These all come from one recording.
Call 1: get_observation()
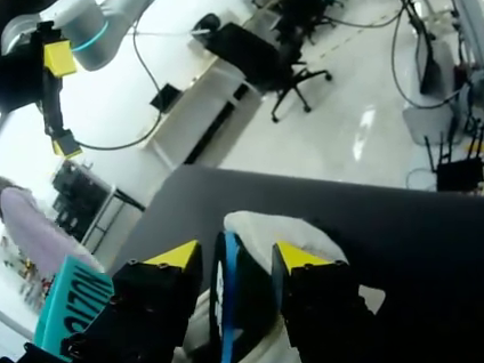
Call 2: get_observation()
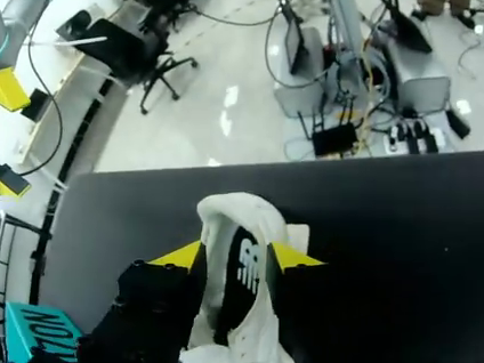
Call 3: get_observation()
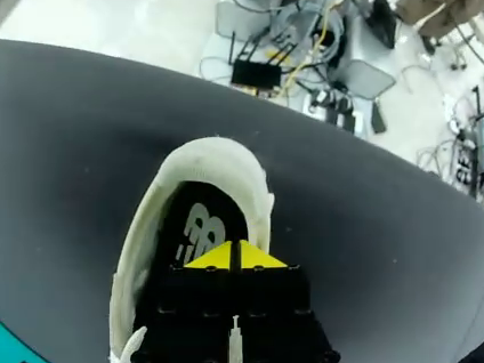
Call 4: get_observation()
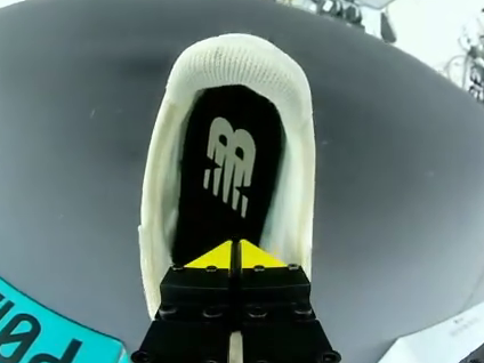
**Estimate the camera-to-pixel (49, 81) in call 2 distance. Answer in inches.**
77.5 inches or so.

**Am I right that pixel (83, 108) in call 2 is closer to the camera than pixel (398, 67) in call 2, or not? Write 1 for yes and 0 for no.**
0

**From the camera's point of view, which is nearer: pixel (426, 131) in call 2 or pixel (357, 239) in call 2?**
Pixel (357, 239) in call 2.

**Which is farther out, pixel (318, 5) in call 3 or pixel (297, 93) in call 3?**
That's pixel (297, 93) in call 3.

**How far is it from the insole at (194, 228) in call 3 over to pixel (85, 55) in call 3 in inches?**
roughly 9.2 inches

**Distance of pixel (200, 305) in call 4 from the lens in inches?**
Depth: 3.0 inches.

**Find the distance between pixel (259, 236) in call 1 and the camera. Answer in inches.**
Pixel (259, 236) in call 1 sits about 4.7 inches away.

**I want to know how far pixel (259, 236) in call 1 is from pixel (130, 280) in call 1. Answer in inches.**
About 2.6 inches, straight-line.

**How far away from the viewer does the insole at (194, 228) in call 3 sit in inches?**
I'd say 5.6 inches.

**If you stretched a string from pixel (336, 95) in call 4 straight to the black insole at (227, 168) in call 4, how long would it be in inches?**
approx 4.5 inches

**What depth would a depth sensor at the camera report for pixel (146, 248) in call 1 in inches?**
Approximately 21.5 inches.

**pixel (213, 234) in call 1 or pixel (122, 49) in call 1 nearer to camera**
Pixel (213, 234) in call 1, it seems.

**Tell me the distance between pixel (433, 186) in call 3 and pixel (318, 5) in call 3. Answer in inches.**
Around 31.2 inches.

